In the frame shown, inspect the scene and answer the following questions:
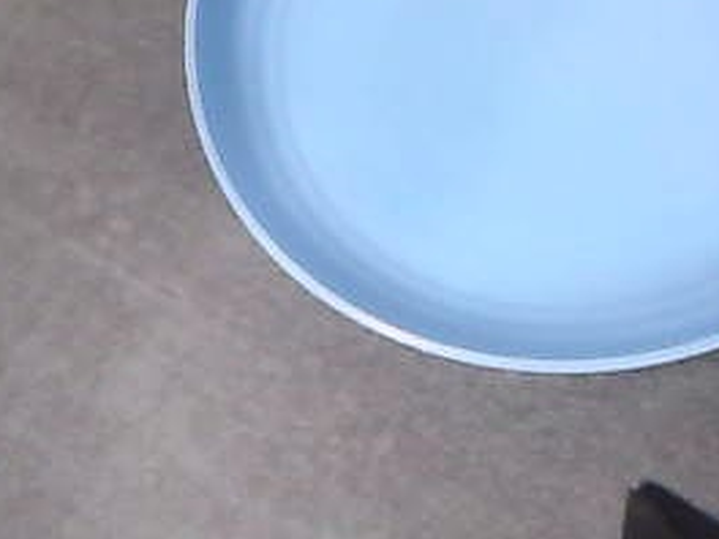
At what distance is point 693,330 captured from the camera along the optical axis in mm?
296

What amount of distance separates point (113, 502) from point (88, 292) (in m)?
0.060

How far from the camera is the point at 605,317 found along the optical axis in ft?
1.008

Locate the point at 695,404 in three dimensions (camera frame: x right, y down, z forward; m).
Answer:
(0.081, 0.033, 0.308)

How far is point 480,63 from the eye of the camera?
337 mm

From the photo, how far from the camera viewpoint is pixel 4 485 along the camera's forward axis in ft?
1.097

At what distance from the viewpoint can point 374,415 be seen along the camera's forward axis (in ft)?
1.055

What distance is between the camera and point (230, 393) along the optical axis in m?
0.330

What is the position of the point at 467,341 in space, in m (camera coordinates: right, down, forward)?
(0.026, 0.018, 0.303)

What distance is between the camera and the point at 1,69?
37.2 centimetres

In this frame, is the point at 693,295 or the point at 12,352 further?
the point at 12,352

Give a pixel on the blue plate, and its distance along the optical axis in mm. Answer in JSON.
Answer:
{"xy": [595, 4], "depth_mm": 336}

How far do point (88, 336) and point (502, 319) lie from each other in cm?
11.6

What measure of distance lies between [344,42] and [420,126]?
34mm

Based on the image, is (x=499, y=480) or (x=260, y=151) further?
(x=260, y=151)

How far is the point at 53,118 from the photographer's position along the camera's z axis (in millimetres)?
364

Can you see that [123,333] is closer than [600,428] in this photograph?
No

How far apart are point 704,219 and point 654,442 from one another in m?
0.057
